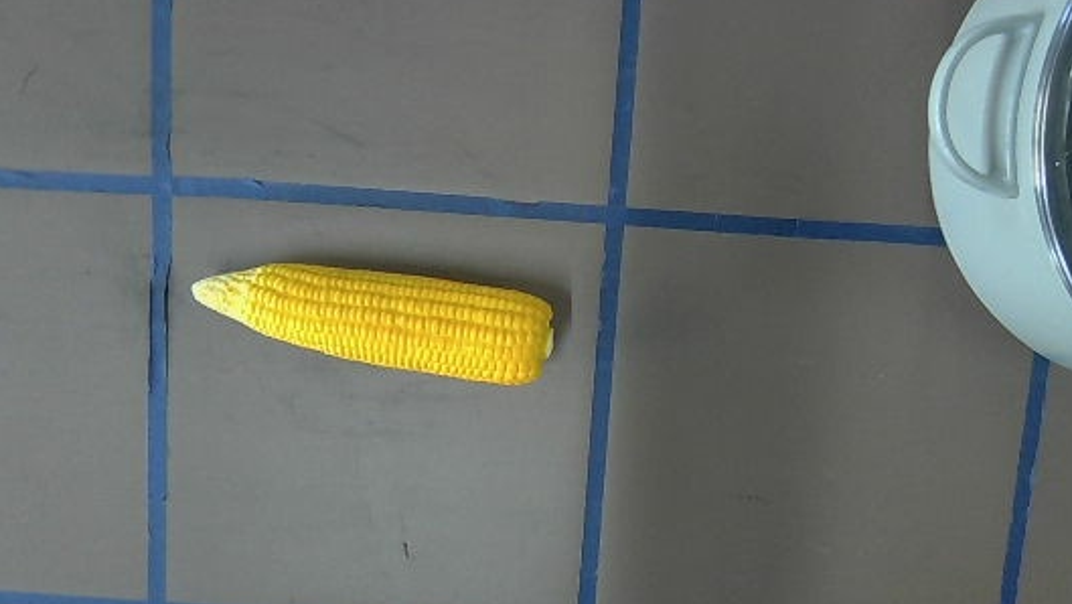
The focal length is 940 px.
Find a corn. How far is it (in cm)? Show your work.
Position in the image: (465, 331)
Edge pixels: (192, 289), (551, 344)
Size in the image = √((551 − 192)² + (344 − 289)²) = 363 px
True size ≈ 18.6 cm
Depth = focal length × true size ÷ size in the image = 940 × 18.6 ÷ 363 = 48.2 cm
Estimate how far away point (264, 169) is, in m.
0.497
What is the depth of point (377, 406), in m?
0.514
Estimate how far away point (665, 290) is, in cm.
50.9
